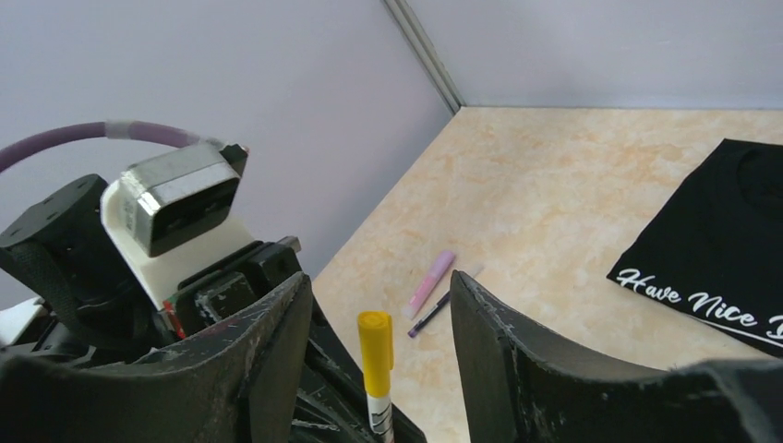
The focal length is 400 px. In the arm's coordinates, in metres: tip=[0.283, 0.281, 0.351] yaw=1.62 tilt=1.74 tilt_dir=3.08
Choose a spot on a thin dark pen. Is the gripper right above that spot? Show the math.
Thin dark pen: pixel (429, 313)
Spot straight below the gripper: below the image
Gap right in the image ≈ -0.129 m
Gap up in the image ≈ 0.259 m
Image right, in the arm's axes = (cos(yaw), sin(yaw)) = (cos(1.62), sin(1.62)) = (-0.049, 0.999)
Image up, in the arm's axes = (-sin(yaw), cos(yaw)) = (-0.999, -0.049)
Move = gap right × image right + gap up × image up = -0.129 × (-0.049, 0.999) + 0.259 × (-0.999, -0.049) = (-0.252, -0.142) m
Goal = tip + move = (0.283, 0.281) + (-0.252, -0.142) = (0.031, 0.139) m
Distance to move = √((-0.252)² + (-0.142)²) = 0.289 m
Lined up (within 0.02 m)? 0.289 ≥ 0.02, so no
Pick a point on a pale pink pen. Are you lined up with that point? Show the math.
Pale pink pen: pixel (429, 282)
Spot straight below the gripper: below the image
Gap right in the image ≈ -0.120 m
Gap up in the image ≈ 0.304 m
Image right, in the arm's axes = (cos(yaw), sin(yaw)) = (cos(1.62), sin(1.62)) = (-0.049, 0.999)
Image up, in the arm's axes = (-sin(yaw), cos(yaw)) = (-0.999, -0.049)
Move = gap right × image right + gap up × image up = -0.120 × (-0.049, 0.999) + 0.304 × (-0.999, -0.049) = (-0.298, -0.135) m
Goal = tip + move = (0.283, 0.281) + (-0.298, -0.135) = (-0.015, 0.146) m
Distance to move = √((-0.298)² + (-0.135)²) = 0.327 m
Lined up (within 0.02 m)? 0.327 ≥ 0.02, so no
